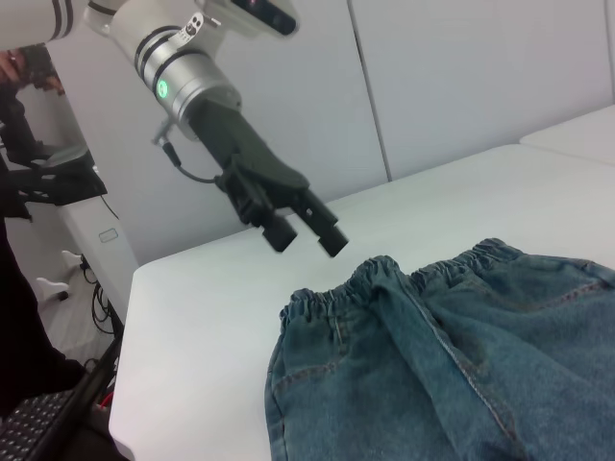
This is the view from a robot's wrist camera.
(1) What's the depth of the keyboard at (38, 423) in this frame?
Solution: It's roughly 64.3 cm from the lens.
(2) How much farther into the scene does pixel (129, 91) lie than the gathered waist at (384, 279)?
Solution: Pixel (129, 91) is 27.2 cm farther back.
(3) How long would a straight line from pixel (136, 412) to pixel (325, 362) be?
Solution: Roughly 15.7 cm in a straight line.
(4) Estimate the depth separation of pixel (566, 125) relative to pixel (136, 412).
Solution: That's about 40.6 cm.
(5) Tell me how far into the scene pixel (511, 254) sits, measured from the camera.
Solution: Maybe 51.7 cm.
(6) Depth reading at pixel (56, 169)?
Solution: It's about 145.8 cm away.
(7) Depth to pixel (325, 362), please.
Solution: 44.3 cm, roughly.
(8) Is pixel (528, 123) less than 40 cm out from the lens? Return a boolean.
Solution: false
